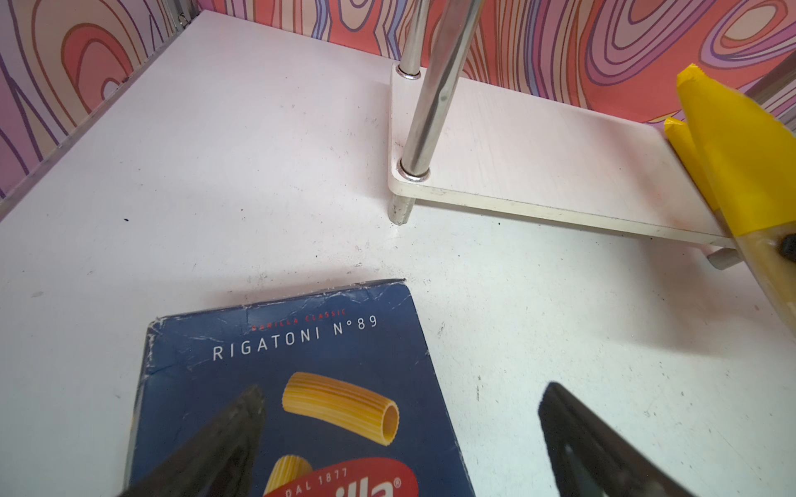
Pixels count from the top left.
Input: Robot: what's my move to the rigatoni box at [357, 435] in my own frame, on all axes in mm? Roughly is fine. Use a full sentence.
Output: Expressed in the hand's own frame, the displacement to the rigatoni box is 20 millimeters left, 55 millimeters down and 23 millimeters forward.
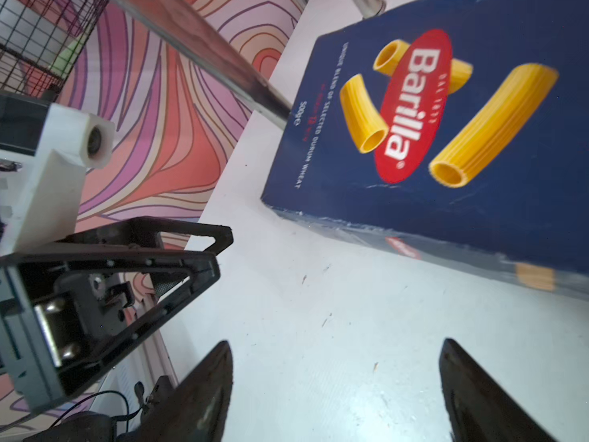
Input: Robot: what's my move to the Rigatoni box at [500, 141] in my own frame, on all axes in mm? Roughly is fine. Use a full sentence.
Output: Expressed in the hand's own frame, the displacement to the Rigatoni box is 72 millimeters right, 58 millimeters up and 49 millimeters forward.
